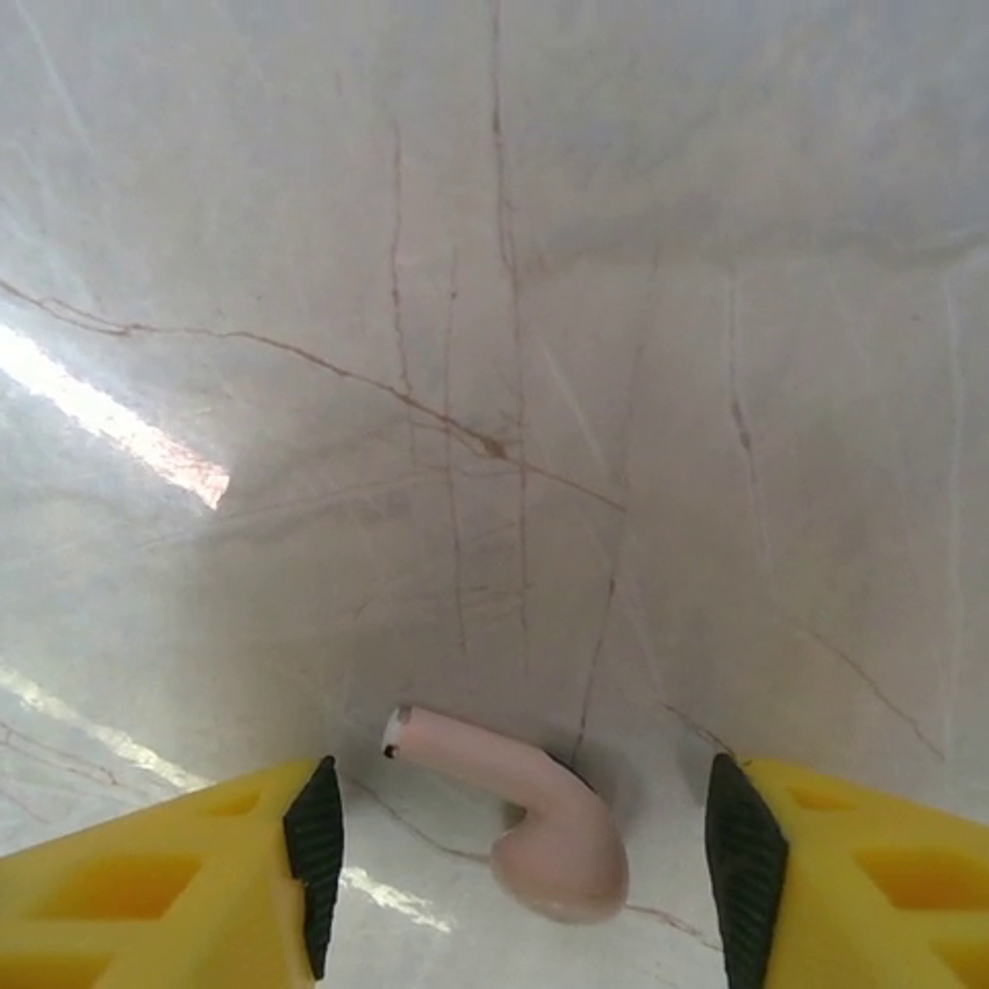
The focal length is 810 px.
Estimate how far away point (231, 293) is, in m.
0.073
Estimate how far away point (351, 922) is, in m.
0.105
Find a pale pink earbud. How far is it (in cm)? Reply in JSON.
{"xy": [563, 864], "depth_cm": 8.8}
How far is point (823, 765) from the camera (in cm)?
9.2
